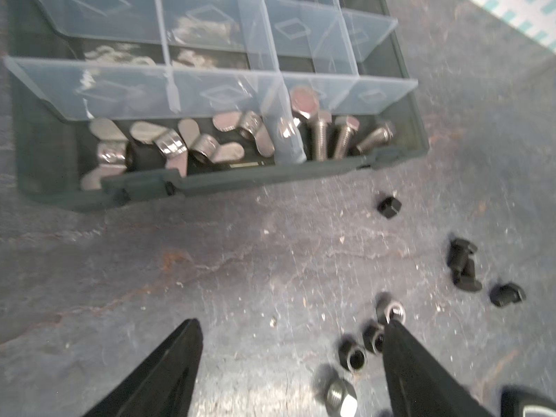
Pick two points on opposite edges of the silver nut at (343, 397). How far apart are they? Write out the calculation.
Real size ≈ 2.5 cm
Edge pixels: (325, 397), (356, 397)
Apparent size = 356 − 325 = 31 px
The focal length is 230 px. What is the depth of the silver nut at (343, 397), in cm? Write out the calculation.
Depth = focal length × real size / apparent size = 230 × 2.5 / 31 = 18.5 cm
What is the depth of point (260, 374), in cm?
17.8
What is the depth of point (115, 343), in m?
0.151
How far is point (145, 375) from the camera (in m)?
0.067
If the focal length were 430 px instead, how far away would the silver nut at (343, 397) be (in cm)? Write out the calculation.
Depth = focal length × real size / apparent size = 430 × 2.5 / 31 = 34.7 cm
